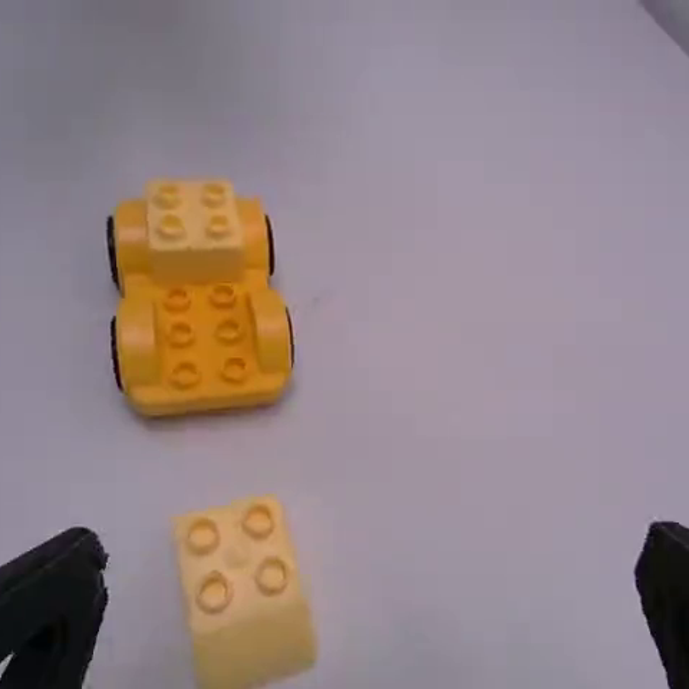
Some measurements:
Input: Give the fingertip-relative position of the block at (x=249, y=616), gripper frame.
[a] 34 millimeters left, 58 millimeters up, 35 millimeters forward
[b] 34 millimeters right, 58 millimeters up, 35 millimeters forward
[c] 34 millimeters right, 58 millimeters down, 35 millimeters forward
[d] 34 millimeters left, 58 millimeters down, 35 millimeters forward
Output: d
